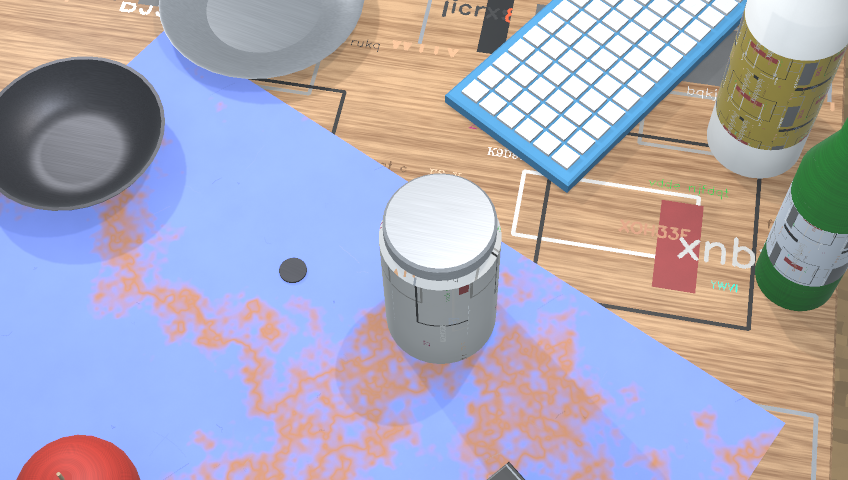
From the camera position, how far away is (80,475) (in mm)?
798

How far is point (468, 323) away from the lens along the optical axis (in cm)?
86.0

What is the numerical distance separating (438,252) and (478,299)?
0.189 ft

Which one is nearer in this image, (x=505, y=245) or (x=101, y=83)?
(x=505, y=245)

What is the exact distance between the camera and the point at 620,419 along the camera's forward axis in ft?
2.92

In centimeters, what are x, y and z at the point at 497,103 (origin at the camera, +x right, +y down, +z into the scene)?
(5.9, -11.0, 100.9)

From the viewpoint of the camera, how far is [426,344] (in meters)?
0.88

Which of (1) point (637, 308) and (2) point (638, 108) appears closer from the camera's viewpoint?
(1) point (637, 308)

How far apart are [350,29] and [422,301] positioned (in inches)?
12.45

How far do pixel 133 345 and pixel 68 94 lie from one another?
0.23 m

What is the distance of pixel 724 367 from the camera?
2.985ft

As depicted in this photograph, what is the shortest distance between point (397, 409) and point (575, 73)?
32.2 centimetres

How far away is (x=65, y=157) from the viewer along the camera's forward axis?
1006 millimetres

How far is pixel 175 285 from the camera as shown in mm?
951

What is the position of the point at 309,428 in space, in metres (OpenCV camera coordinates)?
(-0.082, 0.134, 0.892)

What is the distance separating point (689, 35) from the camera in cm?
104.2
